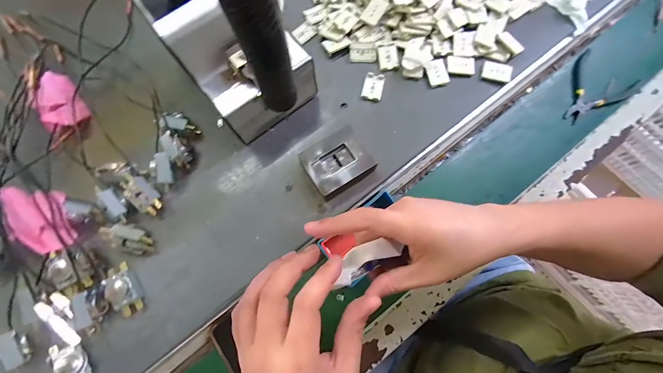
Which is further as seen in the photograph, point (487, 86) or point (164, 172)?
point (487, 86)

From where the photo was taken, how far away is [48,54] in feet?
1.371

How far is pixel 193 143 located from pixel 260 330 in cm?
29.4

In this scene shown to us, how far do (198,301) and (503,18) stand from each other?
56.7 centimetres

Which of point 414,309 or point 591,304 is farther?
point 591,304

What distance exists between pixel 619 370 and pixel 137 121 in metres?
0.581

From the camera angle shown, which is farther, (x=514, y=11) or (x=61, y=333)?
(x=514, y=11)

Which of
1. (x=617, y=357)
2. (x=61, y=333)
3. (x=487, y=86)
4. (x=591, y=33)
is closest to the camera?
(x=617, y=357)

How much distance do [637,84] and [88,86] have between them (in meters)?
0.775

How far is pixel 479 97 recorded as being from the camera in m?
0.401

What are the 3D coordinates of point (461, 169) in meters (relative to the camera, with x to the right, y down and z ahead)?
(0.189, -0.024, 0.413)

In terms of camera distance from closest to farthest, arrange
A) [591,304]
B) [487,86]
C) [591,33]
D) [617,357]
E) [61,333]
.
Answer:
[617,357] → [61,333] → [487,86] → [591,33] → [591,304]

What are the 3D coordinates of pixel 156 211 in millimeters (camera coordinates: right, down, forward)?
(-223, 31, 362)

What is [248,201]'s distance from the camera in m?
0.376

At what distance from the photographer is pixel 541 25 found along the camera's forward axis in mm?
432

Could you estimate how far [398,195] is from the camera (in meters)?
0.415

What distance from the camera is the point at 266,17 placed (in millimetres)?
181

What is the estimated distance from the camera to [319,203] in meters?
0.369

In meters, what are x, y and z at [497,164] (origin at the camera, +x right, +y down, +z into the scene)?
(0.238, -0.032, 0.408)

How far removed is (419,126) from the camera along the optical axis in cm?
39.2

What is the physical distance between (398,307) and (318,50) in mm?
378

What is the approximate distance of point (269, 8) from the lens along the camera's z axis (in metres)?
0.177

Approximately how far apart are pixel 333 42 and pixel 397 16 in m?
0.099
